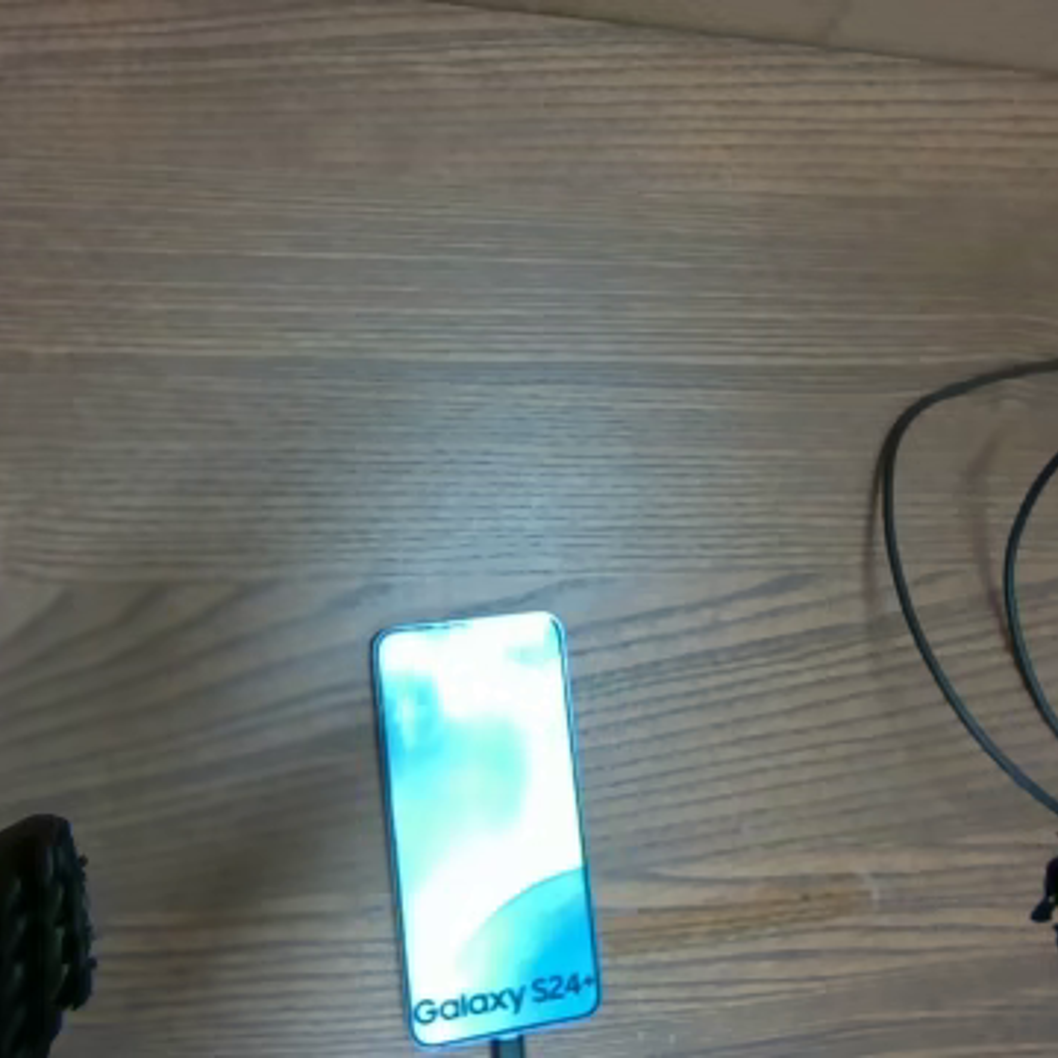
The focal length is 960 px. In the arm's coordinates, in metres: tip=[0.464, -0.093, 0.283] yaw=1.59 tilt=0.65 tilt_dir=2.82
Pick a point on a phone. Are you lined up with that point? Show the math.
Phone: pixel (501, 974)
Where the gripper would land if lowered vertically: (361, 724)
Error right in the image ≈ 0.055 m
Error up in the image ≈ -0.093 m
Image right, in the arm's axes = (cos(yaw), sin(yaw)) = (cos(1.59), sin(1.59)) = (-0.019, 1.000)
Image up, in the arm's axes = (-sin(yaw), cos(yaw)) = (-1.000, -0.019)
Move = error right × image right + error up × image up = 0.055 × (-0.019, 1.000) + (-0.093) × (-1.000, -0.019) = (0.092, 0.057) m
Goal = tip + move = (0.464, -0.093) + (0.092, 0.057) = (0.556, -0.036) m
Distance to move = √(0.092² + 0.057²) = 0.108 m
Lined up (within 0.02 m)? 0.108 ≥ 0.02, so no
